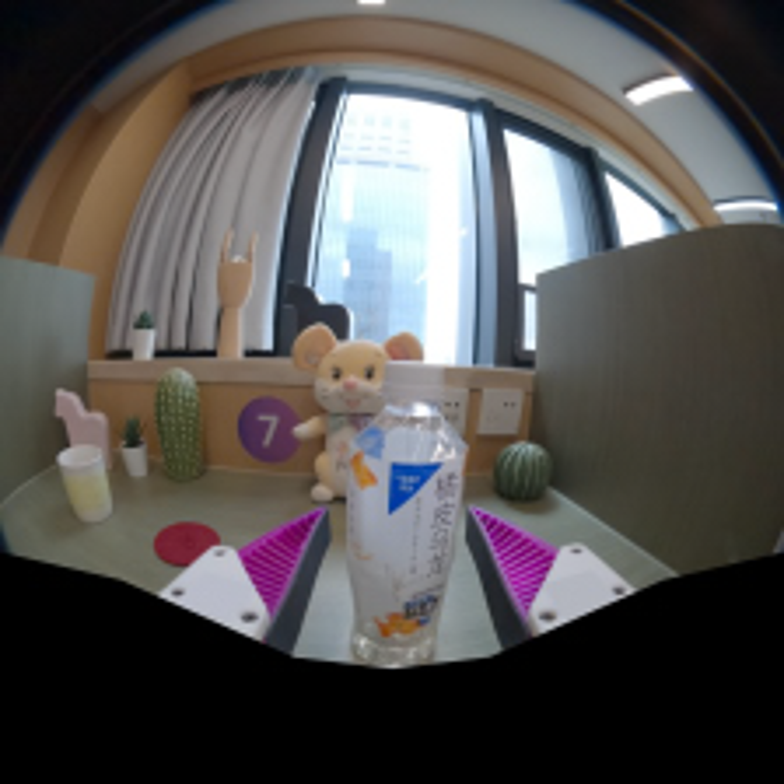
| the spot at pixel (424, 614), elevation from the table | 7 centimeters |
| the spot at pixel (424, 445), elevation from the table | 18 centimeters |
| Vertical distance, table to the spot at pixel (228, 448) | 4 centimeters |
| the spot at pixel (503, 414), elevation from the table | 12 centimeters |
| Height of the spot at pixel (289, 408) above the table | 12 centimeters |
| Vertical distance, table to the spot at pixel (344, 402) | 15 centimeters |
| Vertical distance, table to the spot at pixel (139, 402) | 12 centimeters |
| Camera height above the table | 22 centimeters |
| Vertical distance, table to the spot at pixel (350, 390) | 17 centimeters |
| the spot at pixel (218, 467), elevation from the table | 0 centimeters |
